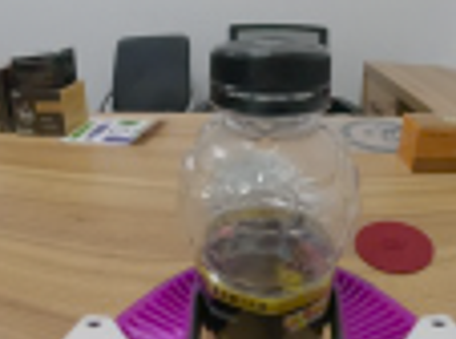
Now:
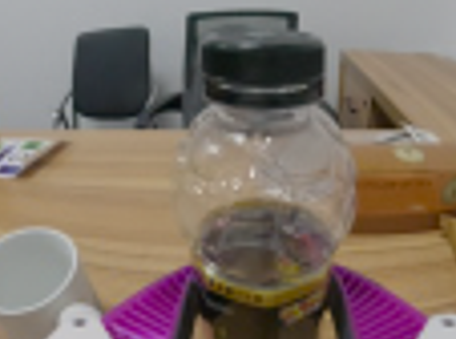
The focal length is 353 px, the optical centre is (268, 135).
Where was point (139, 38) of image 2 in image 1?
[179, 45]
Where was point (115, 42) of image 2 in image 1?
[158, 47]
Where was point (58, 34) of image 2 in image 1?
[95, 38]
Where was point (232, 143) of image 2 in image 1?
moved
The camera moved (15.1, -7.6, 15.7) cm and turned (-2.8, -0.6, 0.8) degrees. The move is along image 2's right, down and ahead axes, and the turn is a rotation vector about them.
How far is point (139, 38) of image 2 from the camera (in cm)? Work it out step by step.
In image 1: (179, 45)
Lens distortion: too large to triangulate
Depth by eye ≈ 135.8 cm
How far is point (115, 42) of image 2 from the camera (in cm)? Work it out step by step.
In image 1: (158, 47)
Lens distortion: too large to triangulate
Depth by eye ≈ 135.0 cm
